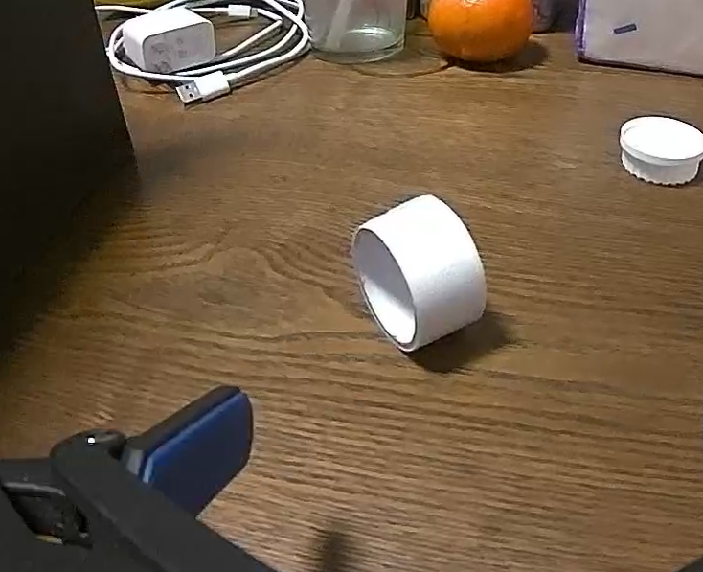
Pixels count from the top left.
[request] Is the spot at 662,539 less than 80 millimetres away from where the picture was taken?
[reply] no
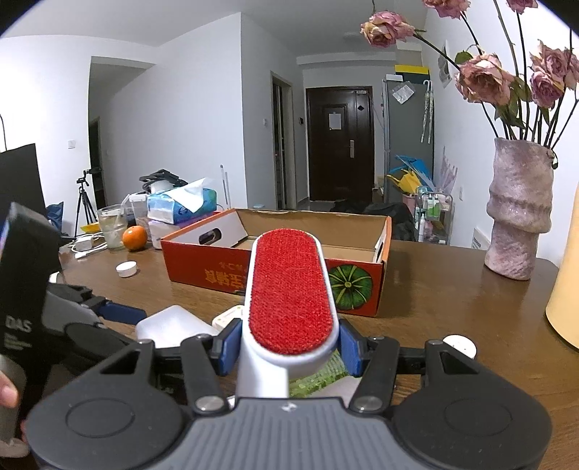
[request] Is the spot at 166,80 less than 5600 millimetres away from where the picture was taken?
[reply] yes
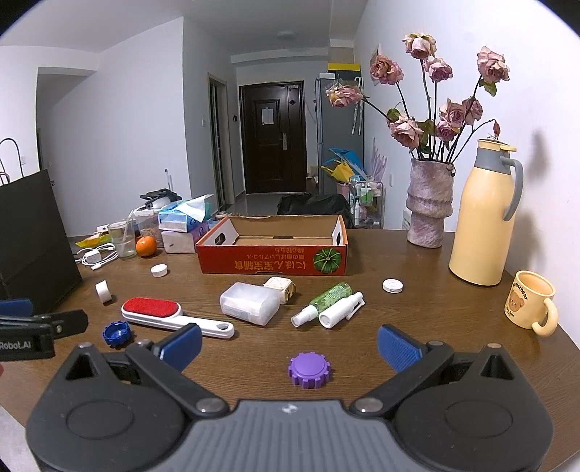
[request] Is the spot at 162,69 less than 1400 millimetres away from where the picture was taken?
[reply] no
